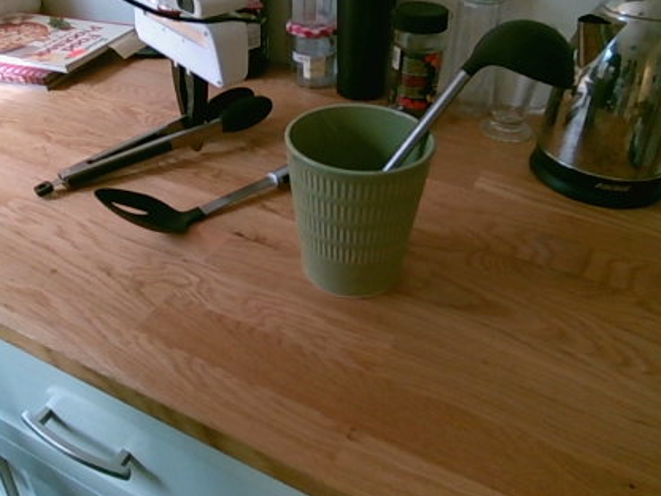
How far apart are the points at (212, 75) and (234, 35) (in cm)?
5.1
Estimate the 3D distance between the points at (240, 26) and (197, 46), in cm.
5.6
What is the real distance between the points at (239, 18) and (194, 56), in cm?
7.1
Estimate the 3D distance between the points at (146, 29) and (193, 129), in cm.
13.7
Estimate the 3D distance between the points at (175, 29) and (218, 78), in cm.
9.8
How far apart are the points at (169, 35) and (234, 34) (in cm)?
11.0
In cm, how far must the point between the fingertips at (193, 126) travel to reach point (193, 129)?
1.5
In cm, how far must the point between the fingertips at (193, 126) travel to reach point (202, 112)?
3.2
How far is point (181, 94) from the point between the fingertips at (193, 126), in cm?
4.8
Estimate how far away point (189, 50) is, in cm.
70.8
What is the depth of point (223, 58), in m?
0.665
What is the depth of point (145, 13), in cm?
77.1
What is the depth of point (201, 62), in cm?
69.7
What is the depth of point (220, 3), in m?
0.647
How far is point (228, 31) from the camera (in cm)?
66.1
